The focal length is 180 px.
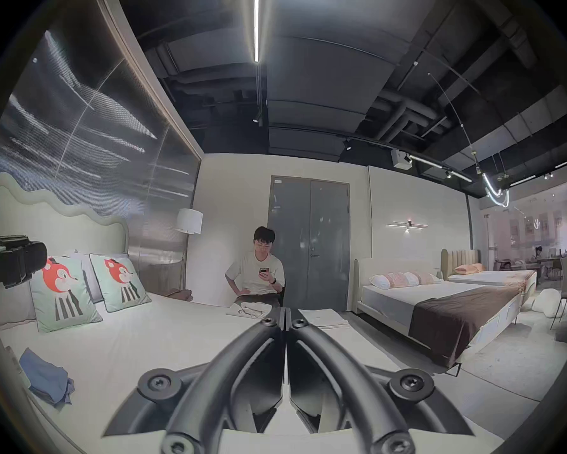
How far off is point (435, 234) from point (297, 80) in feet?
13.214

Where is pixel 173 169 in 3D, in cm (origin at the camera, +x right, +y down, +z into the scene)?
(-161.2, -84.2, 224.2)

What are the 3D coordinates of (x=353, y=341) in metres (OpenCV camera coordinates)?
(0.358, 0.590, 0.761)

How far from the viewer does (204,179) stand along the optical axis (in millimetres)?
3069

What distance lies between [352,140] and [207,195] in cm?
312.1

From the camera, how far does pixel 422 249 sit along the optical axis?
3033mm

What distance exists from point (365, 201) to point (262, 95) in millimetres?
2520

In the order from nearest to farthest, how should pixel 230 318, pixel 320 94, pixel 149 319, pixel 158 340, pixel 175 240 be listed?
pixel 158 340 < pixel 149 319 < pixel 230 318 < pixel 320 94 < pixel 175 240

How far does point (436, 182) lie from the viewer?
341.1 centimetres

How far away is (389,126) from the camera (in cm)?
272.0

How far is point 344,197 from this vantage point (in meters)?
3.147

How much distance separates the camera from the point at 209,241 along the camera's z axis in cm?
287.3

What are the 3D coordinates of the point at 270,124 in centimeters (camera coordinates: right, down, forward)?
(-20.7, -151.8, 241.0)

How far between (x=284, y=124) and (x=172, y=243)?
2.403 metres

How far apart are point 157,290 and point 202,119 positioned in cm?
351.6

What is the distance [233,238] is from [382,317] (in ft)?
8.259

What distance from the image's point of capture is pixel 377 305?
2.083m

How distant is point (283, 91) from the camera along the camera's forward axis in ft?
5.716

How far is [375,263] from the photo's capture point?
9.079 ft

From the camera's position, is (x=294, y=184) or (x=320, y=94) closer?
(x=320, y=94)

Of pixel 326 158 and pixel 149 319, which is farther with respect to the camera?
pixel 326 158

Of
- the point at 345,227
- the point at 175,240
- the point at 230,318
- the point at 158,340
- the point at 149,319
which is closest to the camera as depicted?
the point at 158,340

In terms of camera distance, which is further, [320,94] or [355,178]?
[355,178]
